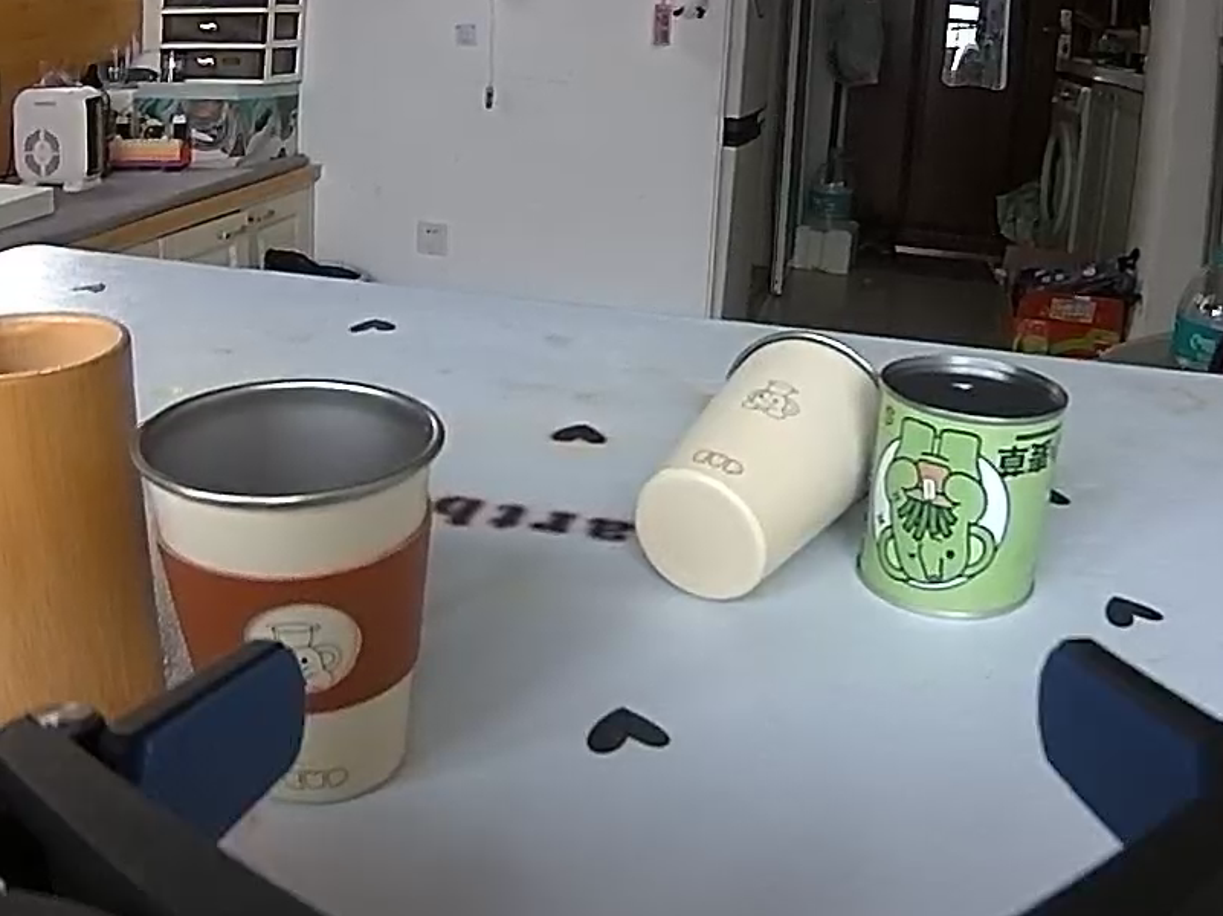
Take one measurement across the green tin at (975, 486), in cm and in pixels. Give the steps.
Physical size ≈ 6.6 cm
Endpoints: (869, 473), (1046, 495)
Apparent size = √((1046 - 869)² + (495 - 473)²) = 178 px
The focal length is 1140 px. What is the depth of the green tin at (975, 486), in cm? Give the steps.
Distance from the camera = focal length × physical size / apparent size = 1140 × 6.6 / 178 = 42.3 cm
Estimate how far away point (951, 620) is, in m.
0.404
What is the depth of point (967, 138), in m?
4.397
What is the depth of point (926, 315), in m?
3.670
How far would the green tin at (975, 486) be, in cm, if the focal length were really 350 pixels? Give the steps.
Distance from the camera = focal length × physical size / apparent size = 350 × 6.6 / 178 = 13.0 cm
